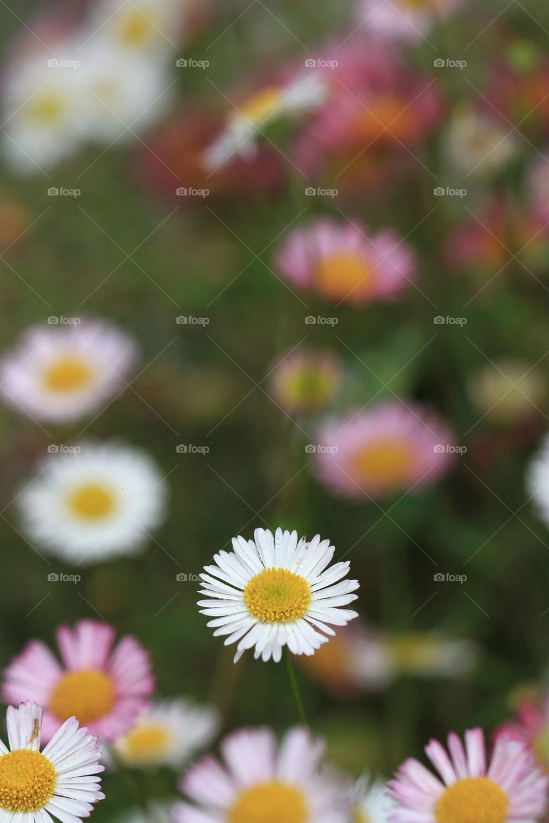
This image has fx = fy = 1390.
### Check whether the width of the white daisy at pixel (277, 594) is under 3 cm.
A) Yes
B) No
A

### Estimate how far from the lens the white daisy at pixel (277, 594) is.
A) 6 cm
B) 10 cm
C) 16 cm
C

